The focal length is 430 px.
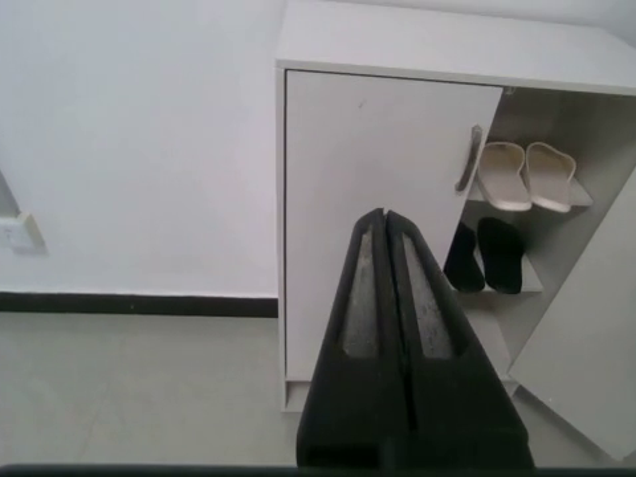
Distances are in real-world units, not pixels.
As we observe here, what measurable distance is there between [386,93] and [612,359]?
61.4 centimetres

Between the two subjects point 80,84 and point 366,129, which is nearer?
point 366,129

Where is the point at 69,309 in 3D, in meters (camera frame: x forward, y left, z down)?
(1.130, 0.623, 0.179)

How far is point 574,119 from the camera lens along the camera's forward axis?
2.429 feet

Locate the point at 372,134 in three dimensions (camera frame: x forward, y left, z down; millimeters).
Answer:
(506, -65, -122)

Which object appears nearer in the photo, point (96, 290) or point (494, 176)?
point (494, 176)

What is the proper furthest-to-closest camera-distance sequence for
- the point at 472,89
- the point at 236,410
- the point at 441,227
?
1. the point at 236,410
2. the point at 441,227
3. the point at 472,89

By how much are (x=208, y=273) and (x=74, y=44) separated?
21.19 inches

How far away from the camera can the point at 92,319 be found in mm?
1130

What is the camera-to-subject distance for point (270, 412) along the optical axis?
0.98 m

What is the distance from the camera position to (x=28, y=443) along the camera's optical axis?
919 millimetres

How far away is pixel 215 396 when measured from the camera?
3.273 feet

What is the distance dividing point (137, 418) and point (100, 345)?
0.23m

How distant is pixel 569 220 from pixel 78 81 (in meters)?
0.89

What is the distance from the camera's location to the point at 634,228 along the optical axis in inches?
23.65

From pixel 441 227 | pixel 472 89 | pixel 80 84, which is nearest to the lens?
pixel 472 89

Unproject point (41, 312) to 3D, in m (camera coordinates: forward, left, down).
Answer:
(1.133, 0.692, 0.186)

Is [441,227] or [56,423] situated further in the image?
[56,423]

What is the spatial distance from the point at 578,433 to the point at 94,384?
113.2 cm

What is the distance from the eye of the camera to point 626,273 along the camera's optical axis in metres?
0.63

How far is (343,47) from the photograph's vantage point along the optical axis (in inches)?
19.24

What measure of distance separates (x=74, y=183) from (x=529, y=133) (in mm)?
910

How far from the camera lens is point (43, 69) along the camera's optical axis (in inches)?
29.76
